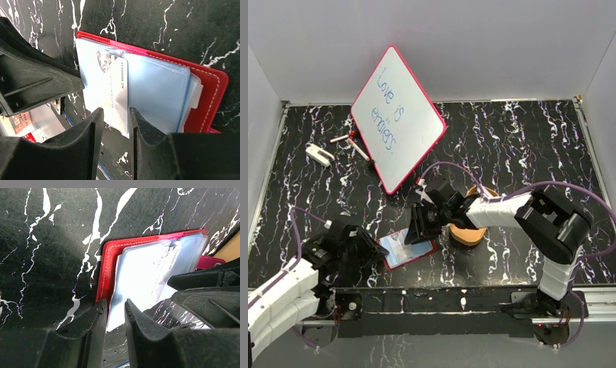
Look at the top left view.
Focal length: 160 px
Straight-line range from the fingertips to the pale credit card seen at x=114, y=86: 1.0 inches.
